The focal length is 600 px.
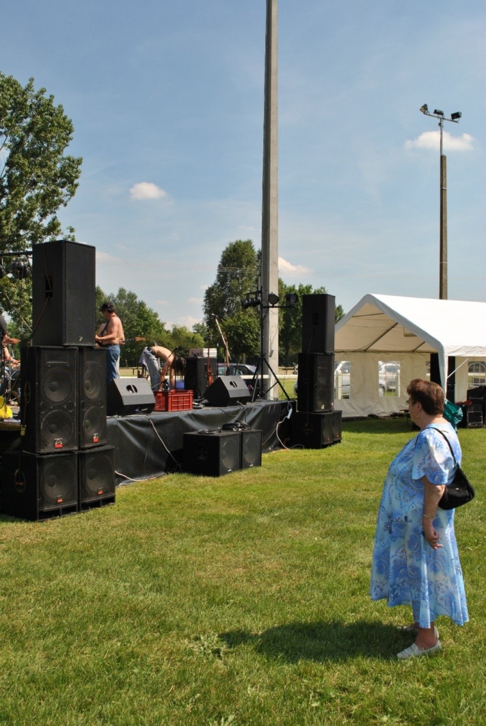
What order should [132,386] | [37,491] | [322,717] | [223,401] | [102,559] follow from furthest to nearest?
[223,401] > [132,386] > [37,491] > [102,559] > [322,717]

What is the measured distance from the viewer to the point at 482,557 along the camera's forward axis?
4387mm

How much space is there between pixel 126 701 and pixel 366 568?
215 centimetres

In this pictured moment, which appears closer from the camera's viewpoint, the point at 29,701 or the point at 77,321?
the point at 29,701

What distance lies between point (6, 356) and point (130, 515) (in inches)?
180

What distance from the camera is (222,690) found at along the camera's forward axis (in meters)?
2.61

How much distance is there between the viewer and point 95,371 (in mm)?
5969

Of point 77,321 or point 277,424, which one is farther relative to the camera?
point 277,424

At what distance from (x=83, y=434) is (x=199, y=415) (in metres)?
2.67

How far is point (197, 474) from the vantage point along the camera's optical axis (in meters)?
7.64

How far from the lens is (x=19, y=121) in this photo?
22953mm

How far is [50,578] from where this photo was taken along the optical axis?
3938 mm

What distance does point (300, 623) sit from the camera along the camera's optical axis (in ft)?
10.8

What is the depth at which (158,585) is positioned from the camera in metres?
3.81

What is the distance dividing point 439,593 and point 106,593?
1.96 meters

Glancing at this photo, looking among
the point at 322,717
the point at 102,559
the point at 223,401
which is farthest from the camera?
the point at 223,401

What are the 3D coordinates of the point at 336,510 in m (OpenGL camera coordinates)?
(0.91, -1.42, -5.82)

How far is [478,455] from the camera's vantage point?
369 inches

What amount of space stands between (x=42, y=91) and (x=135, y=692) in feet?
81.5

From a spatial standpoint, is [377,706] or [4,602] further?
[4,602]

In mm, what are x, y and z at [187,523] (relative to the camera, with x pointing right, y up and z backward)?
(-491, -1423, -5320)

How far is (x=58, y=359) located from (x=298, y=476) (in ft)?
11.4

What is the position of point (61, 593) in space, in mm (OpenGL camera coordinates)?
(-1107, -1405, -3674)
